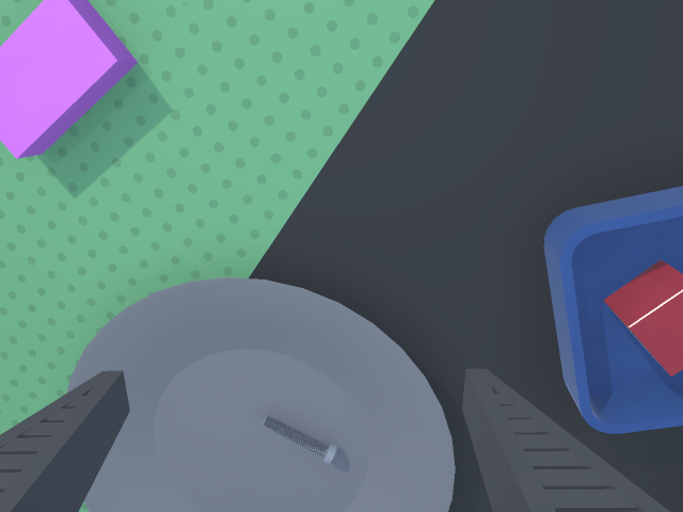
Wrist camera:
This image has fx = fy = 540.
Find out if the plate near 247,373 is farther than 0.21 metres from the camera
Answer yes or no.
yes
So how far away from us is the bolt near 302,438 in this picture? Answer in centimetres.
I'd say 35.7 centimetres.
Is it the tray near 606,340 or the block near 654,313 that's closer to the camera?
The block, it seems.
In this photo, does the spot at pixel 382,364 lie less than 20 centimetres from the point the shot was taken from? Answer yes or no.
no
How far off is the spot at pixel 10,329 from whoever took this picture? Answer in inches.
I'd say 14.7 inches.
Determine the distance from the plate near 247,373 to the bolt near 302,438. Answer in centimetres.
Roughly 5.6 centimetres in a straight line.
